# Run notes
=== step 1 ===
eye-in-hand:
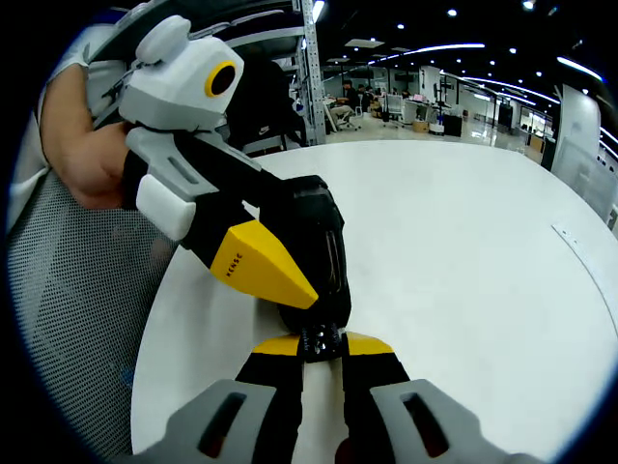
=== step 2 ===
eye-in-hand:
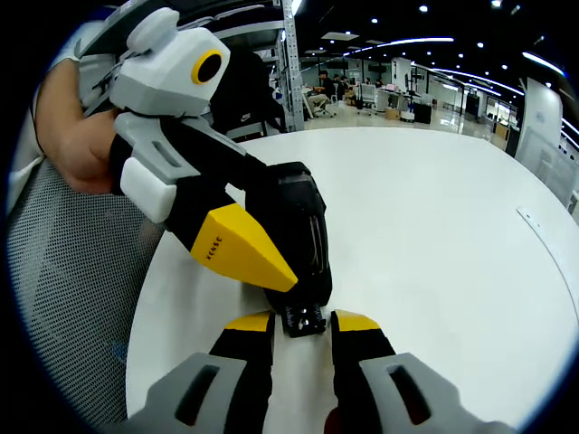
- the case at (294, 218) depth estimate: 97 mm.
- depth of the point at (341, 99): 4528 mm.
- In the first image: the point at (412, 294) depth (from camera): 145 mm.
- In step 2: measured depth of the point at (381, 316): 117 mm.
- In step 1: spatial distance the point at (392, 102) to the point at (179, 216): 5282 mm.
